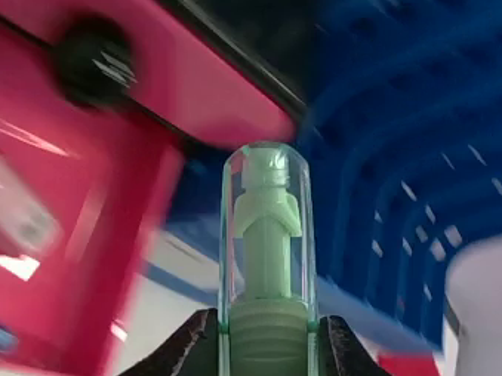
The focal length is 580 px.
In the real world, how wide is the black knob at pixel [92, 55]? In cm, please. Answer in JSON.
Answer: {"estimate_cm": 2.4}
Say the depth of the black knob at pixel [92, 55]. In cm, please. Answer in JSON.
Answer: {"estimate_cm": 17.4}
